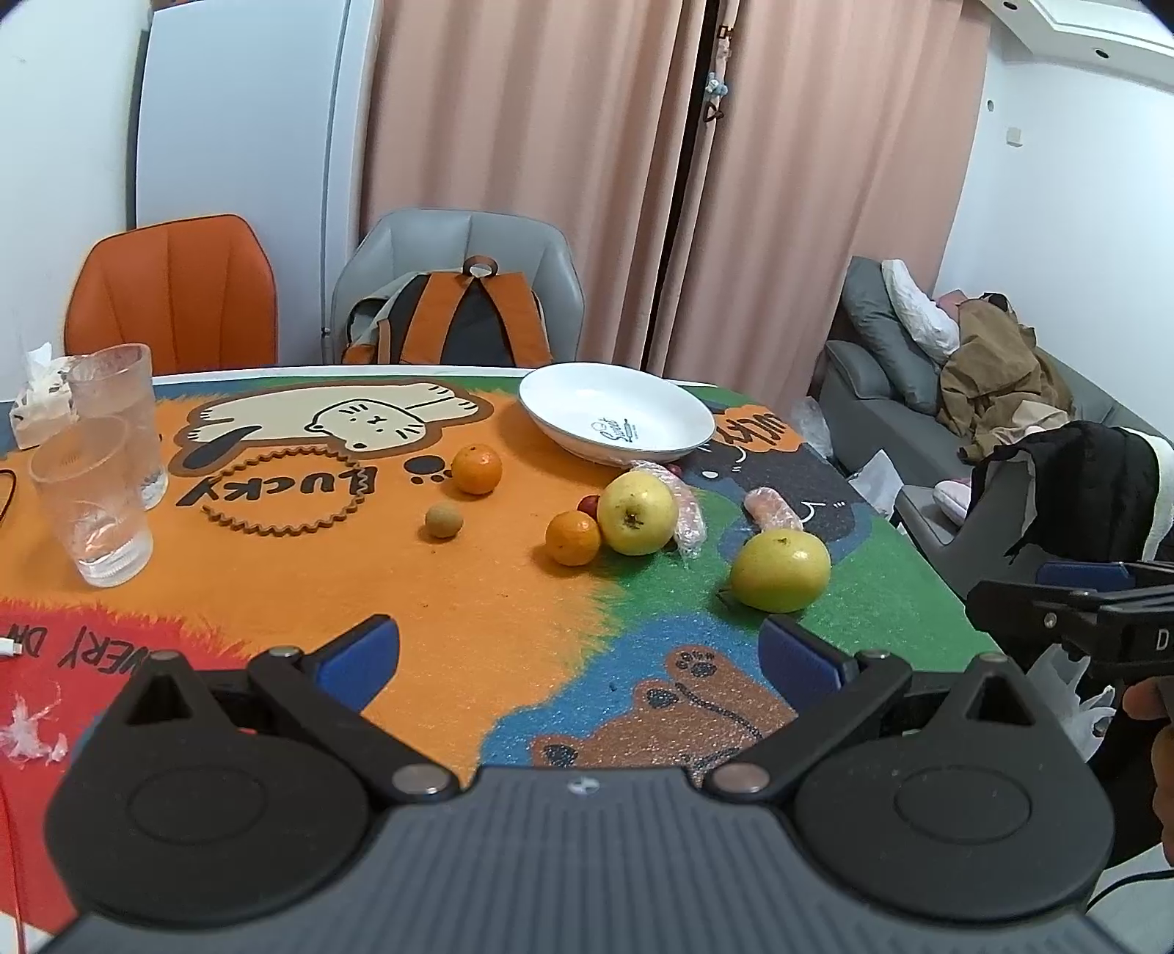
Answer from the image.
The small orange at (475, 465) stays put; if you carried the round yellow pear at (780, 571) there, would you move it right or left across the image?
left

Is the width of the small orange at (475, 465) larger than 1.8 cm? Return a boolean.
true

